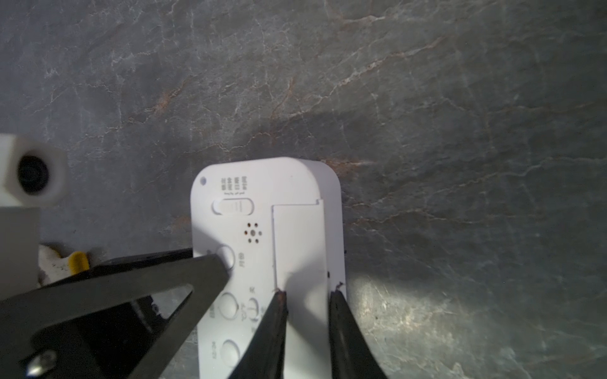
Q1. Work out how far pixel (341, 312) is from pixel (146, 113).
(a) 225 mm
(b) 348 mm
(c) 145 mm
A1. a

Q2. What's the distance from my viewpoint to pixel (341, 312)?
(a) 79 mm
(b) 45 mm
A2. a

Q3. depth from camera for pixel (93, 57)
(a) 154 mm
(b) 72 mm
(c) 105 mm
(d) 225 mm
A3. d

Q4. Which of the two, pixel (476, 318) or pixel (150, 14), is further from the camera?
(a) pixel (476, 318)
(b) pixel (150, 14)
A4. b

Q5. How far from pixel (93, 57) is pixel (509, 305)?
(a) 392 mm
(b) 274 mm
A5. a

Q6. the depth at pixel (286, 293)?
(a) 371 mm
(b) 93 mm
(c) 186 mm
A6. b

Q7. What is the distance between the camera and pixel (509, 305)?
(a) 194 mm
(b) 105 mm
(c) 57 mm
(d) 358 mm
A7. b

